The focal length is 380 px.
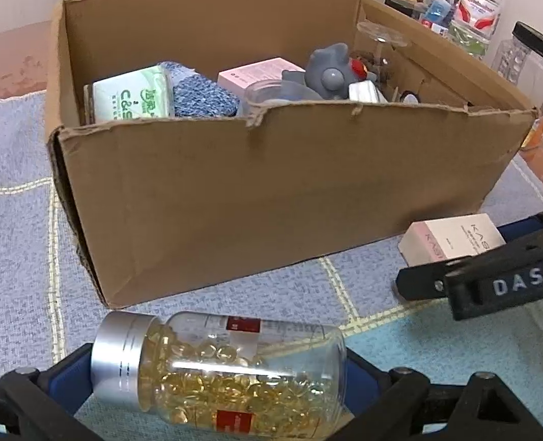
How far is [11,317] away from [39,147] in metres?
0.150

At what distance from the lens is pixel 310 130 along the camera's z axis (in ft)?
0.438

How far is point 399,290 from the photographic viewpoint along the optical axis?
0.195 m

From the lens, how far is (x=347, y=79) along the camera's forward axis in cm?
26.7

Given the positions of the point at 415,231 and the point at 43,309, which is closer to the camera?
the point at 43,309

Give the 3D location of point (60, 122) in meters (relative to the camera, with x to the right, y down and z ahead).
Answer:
(-0.062, -0.032, 0.100)

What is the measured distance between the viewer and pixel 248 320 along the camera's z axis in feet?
0.439

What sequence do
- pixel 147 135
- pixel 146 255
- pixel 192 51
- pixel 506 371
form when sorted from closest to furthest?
pixel 147 135
pixel 146 255
pixel 506 371
pixel 192 51

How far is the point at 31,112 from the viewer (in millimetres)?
282

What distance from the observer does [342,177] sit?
0.534ft

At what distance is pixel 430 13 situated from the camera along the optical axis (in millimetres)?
478

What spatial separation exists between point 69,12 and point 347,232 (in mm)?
256

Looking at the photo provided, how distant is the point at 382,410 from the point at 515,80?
476mm

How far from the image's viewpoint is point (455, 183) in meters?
0.216

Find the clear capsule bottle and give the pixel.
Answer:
(240, 375)

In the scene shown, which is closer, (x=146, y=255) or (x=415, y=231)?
(x=146, y=255)

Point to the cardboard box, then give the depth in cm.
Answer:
[271, 202], 15.6 cm

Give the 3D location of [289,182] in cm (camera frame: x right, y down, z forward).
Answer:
(0.7, -1.5, 15.1)

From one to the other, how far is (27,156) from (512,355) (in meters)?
0.367
